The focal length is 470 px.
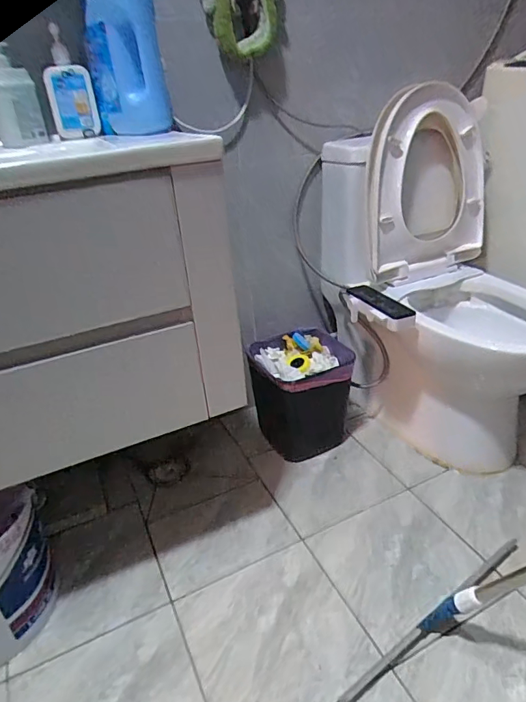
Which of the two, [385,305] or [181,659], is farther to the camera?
[385,305]

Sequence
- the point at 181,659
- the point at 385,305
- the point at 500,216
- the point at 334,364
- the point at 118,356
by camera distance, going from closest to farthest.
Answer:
1. the point at 118,356
2. the point at 181,659
3. the point at 385,305
4. the point at 334,364
5. the point at 500,216

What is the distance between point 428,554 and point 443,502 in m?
0.148

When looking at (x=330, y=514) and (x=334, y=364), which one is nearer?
(x=330, y=514)

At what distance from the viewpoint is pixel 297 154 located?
1207 millimetres

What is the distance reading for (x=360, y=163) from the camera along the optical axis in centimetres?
111.5

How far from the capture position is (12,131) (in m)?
0.865

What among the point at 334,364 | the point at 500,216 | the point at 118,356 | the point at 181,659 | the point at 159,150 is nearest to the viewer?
the point at 159,150

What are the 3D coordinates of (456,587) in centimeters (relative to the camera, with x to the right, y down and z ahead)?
(37.3, 45.7, 90.5)

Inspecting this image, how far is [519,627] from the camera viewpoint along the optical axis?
822 mm

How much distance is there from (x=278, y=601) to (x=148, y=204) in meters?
0.756

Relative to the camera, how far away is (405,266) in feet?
3.878

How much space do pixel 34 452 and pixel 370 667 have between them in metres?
0.652

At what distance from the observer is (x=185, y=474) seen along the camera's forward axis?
47.43 inches

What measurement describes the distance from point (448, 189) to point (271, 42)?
1.733ft

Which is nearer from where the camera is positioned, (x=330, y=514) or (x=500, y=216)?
(x=330, y=514)

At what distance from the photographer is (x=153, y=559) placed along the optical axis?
3.278ft

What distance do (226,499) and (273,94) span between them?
0.997 metres

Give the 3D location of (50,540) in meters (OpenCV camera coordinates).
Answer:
(-0.464, 0.413, 1.023)

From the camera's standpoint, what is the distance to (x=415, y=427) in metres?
1.214

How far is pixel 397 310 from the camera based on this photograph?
101.7 centimetres

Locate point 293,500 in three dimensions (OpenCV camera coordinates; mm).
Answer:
(72, 356, 1116)

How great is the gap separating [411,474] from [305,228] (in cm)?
69.6
